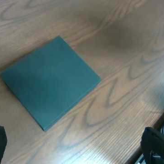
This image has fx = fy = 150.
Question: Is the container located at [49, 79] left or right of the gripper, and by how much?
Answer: 2.3in left

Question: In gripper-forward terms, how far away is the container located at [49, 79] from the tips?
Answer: Around 10.9in

